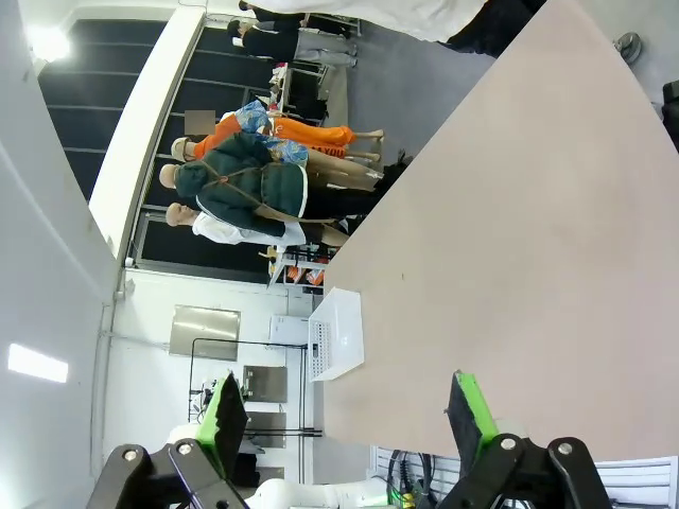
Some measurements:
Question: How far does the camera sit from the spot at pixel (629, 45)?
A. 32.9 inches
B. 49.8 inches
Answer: A.

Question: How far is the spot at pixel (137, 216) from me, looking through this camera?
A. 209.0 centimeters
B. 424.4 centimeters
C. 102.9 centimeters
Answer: B.

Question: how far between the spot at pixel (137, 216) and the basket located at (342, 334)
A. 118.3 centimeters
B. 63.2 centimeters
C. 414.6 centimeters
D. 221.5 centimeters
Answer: C.

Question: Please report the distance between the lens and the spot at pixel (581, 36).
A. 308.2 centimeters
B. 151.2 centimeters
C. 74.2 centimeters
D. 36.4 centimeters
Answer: D.

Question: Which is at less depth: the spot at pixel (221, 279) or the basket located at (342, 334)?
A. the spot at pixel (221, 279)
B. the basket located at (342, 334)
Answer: B.

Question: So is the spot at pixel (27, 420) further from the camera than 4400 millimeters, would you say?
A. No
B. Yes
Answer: A.

